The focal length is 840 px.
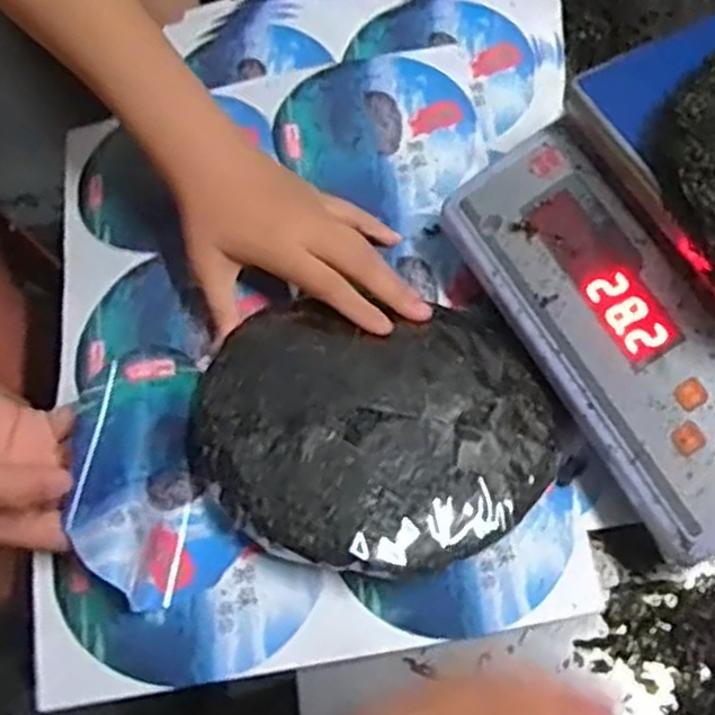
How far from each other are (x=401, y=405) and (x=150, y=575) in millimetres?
169

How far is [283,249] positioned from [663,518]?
27.7 centimetres

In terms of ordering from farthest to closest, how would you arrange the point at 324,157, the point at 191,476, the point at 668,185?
1. the point at 324,157
2. the point at 191,476
3. the point at 668,185

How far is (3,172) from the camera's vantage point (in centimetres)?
116.3

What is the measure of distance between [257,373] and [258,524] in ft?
0.316

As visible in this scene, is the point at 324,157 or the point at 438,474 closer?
the point at 438,474

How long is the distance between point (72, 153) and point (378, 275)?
293 millimetres

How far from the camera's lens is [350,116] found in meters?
0.660

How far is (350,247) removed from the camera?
1.791ft

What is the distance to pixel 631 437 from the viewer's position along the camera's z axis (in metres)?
0.458

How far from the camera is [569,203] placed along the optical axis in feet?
1.709

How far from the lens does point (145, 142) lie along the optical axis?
585 millimetres

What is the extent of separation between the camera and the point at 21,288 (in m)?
0.952

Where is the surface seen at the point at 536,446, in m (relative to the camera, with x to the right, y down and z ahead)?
(0.104, 0.052, 0.479)

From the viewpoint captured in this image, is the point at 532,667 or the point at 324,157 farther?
the point at 324,157

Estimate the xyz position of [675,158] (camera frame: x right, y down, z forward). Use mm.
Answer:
(169, -106, 441)

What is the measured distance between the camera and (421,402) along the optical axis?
0.494 m

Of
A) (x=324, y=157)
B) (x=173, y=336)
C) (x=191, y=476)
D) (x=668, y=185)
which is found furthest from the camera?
(x=324, y=157)

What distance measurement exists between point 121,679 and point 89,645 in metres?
0.025

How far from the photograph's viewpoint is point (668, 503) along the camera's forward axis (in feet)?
1.439

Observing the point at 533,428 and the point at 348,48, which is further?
the point at 348,48

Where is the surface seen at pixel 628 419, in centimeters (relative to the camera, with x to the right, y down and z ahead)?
(15.4, 3.5, 46.2)

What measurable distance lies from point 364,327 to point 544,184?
144 mm
